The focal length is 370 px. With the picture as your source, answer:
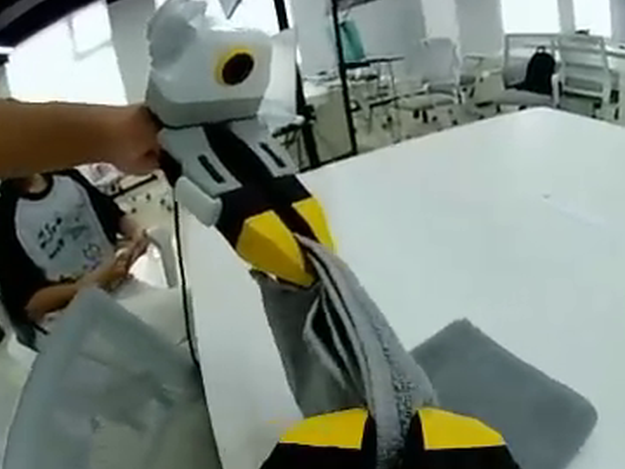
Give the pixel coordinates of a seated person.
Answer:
[51, 247]

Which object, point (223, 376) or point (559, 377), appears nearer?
point (559, 377)

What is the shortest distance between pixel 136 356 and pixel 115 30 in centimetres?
487.8

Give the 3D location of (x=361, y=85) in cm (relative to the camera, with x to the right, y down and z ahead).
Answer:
(30.7, -101.4, 235.4)

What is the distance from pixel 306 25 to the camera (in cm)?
428.0

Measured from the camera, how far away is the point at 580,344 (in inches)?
11.31

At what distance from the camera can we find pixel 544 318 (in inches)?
13.13

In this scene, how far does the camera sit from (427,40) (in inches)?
128.41

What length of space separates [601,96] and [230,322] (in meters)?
2.928

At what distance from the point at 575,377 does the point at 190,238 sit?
72.7 centimetres

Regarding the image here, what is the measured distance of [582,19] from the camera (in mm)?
4279

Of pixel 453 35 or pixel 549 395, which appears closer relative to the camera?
pixel 549 395

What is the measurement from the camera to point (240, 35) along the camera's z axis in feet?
0.663

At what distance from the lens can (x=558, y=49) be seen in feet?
7.172

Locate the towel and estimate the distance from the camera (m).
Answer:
(502,383), 0.287 m

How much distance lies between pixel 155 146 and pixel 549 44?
3.172 m

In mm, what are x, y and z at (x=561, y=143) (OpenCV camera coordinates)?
(608, -238, 744)

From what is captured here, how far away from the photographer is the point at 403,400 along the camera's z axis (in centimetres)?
11.1

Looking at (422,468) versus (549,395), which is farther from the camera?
(549,395)
